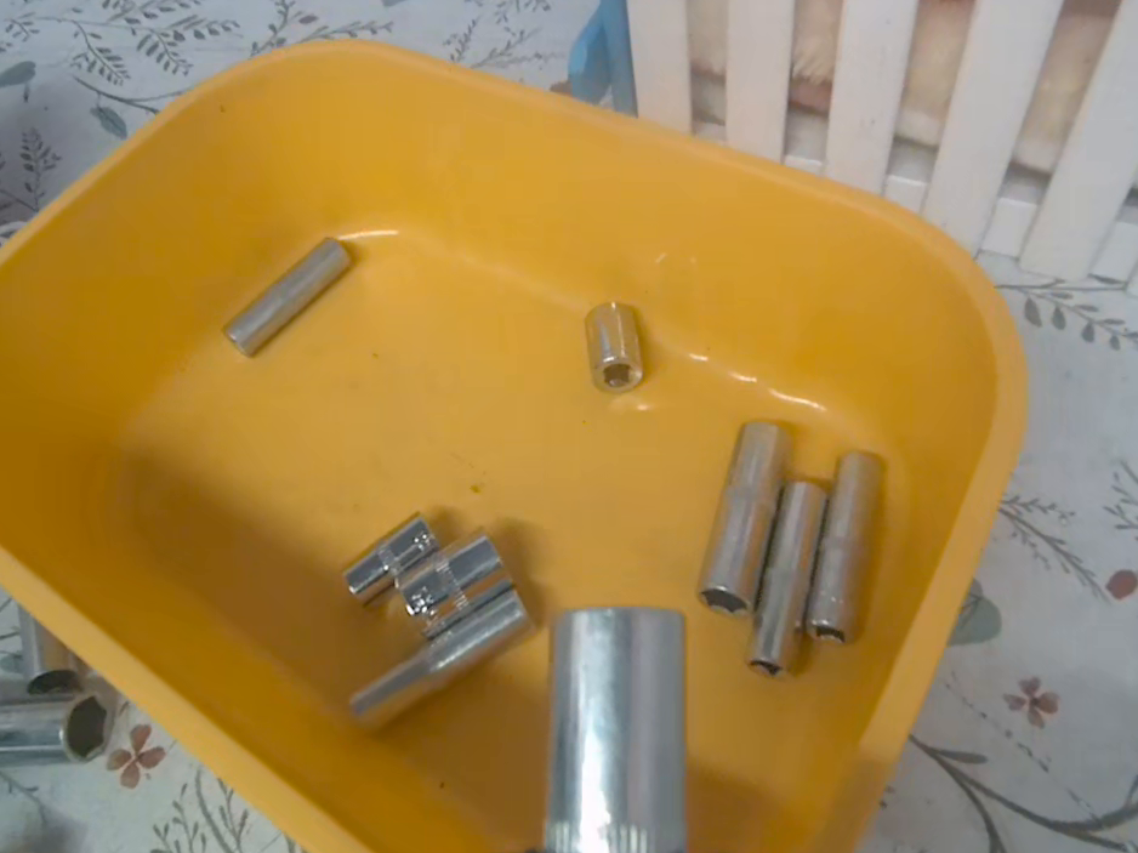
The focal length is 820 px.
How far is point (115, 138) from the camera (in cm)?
35.7
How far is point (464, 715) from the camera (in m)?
0.205
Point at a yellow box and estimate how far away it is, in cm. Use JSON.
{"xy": [164, 483], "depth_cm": 25.1}
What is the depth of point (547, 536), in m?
0.226
